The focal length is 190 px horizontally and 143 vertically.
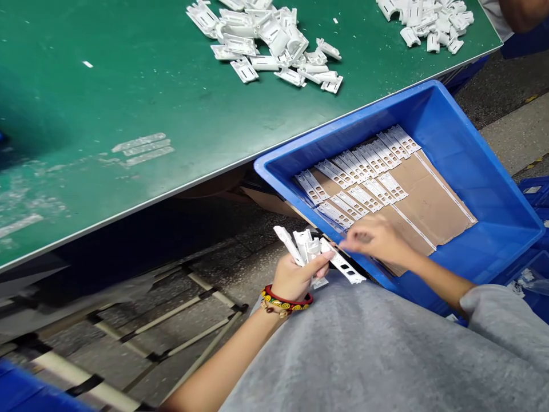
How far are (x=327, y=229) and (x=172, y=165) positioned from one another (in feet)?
0.804

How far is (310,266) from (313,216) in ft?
0.336

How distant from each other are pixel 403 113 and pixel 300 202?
40.4 cm

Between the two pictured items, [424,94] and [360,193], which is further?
[360,193]

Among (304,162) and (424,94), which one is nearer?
(424,94)

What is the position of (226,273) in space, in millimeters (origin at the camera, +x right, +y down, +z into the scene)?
(-264, 558, 1471)

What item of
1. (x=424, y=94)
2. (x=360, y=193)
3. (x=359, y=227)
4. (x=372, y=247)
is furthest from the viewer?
(x=360, y=193)

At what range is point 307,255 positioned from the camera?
0.269 metres

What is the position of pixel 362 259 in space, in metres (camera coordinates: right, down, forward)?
(0.139, 0.129, 0.309)

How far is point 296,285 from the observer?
0.268 metres

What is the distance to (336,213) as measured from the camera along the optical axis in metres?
0.495

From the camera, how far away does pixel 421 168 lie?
426 mm

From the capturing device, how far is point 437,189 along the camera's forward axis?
1.379 feet

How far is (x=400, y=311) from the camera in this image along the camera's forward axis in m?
0.215

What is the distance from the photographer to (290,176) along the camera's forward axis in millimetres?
504

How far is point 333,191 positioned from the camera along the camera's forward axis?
1.610ft

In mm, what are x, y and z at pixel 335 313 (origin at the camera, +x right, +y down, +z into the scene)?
(78, 204, 264)

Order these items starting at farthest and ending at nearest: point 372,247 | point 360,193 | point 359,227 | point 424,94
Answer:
point 360,193
point 424,94
point 359,227
point 372,247

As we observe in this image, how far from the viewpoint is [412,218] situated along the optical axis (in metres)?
0.450

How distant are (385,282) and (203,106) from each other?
1.528 feet

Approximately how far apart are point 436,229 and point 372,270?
0.335 m

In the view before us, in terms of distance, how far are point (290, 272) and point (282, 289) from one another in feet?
0.088
